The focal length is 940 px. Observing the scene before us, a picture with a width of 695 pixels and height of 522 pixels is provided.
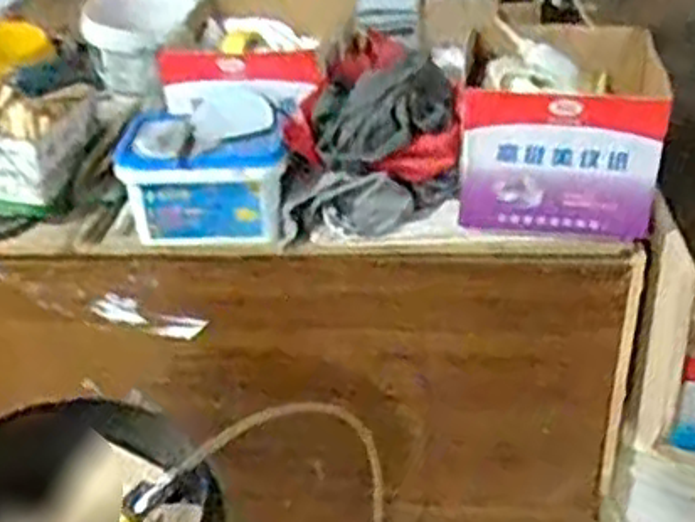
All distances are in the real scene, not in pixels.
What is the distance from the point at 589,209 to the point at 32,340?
0.871 metres

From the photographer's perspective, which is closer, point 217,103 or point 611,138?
point 611,138

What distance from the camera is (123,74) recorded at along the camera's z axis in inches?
64.74

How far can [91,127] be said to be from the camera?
147.0 cm

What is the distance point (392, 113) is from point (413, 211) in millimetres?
141

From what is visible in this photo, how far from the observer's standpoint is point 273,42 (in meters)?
1.504

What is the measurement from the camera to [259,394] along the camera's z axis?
1.497 m

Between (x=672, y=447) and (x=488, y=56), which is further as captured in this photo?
(x=672, y=447)

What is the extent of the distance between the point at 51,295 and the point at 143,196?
0.835 ft

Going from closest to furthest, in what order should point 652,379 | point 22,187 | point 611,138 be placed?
point 611,138 < point 22,187 < point 652,379

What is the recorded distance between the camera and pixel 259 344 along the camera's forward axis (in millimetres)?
1474

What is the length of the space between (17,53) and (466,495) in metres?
1.081

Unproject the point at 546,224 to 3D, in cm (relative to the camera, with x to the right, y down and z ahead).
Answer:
(27.7, -5.1, 131.1)

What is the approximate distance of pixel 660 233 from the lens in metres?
1.309

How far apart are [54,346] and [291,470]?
0.478 m

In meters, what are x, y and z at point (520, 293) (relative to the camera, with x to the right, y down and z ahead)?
(0.254, 0.048, 1.375)

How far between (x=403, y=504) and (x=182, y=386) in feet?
1.488

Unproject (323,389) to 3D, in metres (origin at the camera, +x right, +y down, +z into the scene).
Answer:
(-0.038, 0.210, 1.528)

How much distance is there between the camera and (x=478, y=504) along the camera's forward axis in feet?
5.482

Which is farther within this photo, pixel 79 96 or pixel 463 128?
pixel 79 96

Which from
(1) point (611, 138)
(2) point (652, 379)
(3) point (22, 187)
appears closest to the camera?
(1) point (611, 138)

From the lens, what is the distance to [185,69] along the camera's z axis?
4.702 feet

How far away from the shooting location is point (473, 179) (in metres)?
1.286
